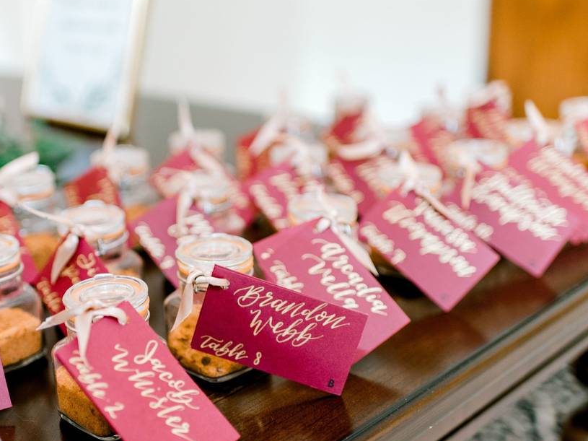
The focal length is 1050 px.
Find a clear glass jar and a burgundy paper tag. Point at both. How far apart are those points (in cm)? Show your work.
Clear glass jar: pixel (65, 383), depth ~ 48.3 cm
Burgundy paper tag: pixel (150, 401), depth ~ 45.3 cm
Offset in the image plane ~ 4.2 cm
Depth offset = 48.3 - 45.3 = 3.0 cm
Total distance = sqrt(offset in the image plane**2 + depth offset**2) = sqrt(4.2**2 + 3.0**2) = 5.2 cm
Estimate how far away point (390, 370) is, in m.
0.531
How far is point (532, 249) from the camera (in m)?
0.628
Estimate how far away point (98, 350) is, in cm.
45.3
